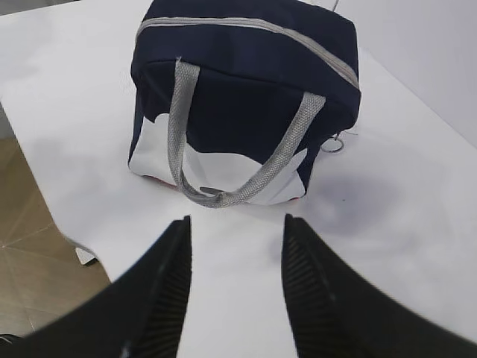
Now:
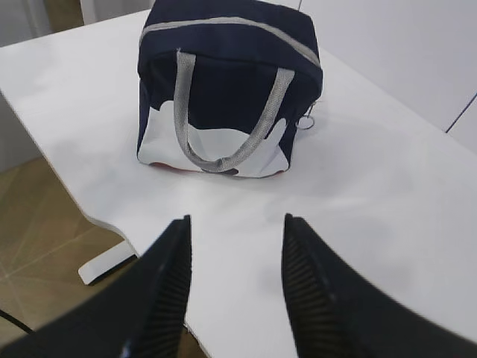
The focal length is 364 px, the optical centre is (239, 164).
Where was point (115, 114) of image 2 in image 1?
[110, 109]
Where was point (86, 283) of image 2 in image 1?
[82, 263]
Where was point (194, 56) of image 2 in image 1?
[197, 68]
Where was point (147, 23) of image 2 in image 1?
[148, 15]
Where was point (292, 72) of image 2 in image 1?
[322, 99]
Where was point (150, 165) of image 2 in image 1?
[142, 176]
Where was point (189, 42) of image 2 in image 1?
[195, 48]
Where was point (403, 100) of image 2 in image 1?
[446, 119]
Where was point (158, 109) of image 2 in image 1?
[153, 121]
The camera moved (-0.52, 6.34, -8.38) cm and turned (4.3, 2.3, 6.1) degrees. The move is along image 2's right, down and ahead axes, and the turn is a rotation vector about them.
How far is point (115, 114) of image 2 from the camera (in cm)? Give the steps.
In image 1: (110, 109)
Lens distortion: small
Without the rotation = (110, 109) rotated by (-4.3, -2.3, -6.1) degrees = (91, 151)
Disparity in y = 151 - 114 = 37 px
Pixels from centre = 151 - 164 = -13 px
Depth = (focal length * move down - pixels from centre * move ahead) / disparity = (364 * 6.34 - (-13) * (-8.38)) / 37 = (2307.76 - 108.94) / 37 = 2198.82 / 37 = 59.4 cm
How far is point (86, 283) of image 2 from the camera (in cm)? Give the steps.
In image 1: (82, 263)
Lens distortion: small
Without the rotation = (82, 263) rotated by (-4.3, -2.3, -6.1) degrees = (74, 313)
Disparity in y = 313 - 283 = 30 px
Pixels from centre = 313 - 164 = 149 px
Depth = (focal length * move down - pixels from centre * move ahead) / disparity = (364 * 6.34 - 149 * (-8.38)) / 30 = (2307.76 - (-1248.62)) / 30 = 3556.38 / 30 = 118.5 cm
